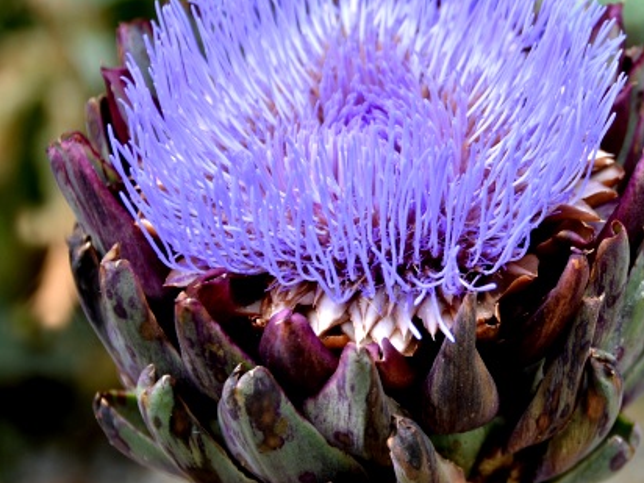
- What depth does the camera see the spiky floret at (366,111) at in centimeters? Number only.
= 36.3
- What depth does the camera see the surface at (293,172) at in centimeters? Number only.
= 34.3
- What depth does the camera see the surface at (507,52) at in centimeters? Number only.
= 36.9
- What depth does the camera see the surface at (574,322) at in centimeters? Number only.
= 32.7
- What depth does the camera see the surface at (546,358) at in centimeters? Number only.
= 33.5
- Distance, the surface at (546,358) to the spiky floret at (366,111) in centimeters? Number only.
= 6.3
- How far would I have to move to get from the surface at (507,52) to the surface at (293,172) in a straight line in centimeters? Number only.
= 5.2
